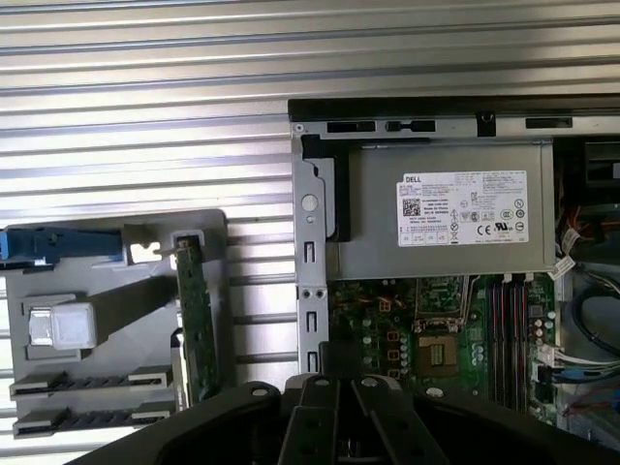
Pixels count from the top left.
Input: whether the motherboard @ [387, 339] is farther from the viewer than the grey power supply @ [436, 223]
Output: Yep.
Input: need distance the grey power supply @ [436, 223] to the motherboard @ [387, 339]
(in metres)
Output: The distance is about 0.173 metres.
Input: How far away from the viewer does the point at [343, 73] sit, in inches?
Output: The point at [343, 73] sits about 14.6 inches away.
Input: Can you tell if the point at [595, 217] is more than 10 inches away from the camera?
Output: Yep.
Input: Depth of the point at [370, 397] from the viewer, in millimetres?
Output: The point at [370, 397] sits about 106 millimetres away.
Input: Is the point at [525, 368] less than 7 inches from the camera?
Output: Nope.
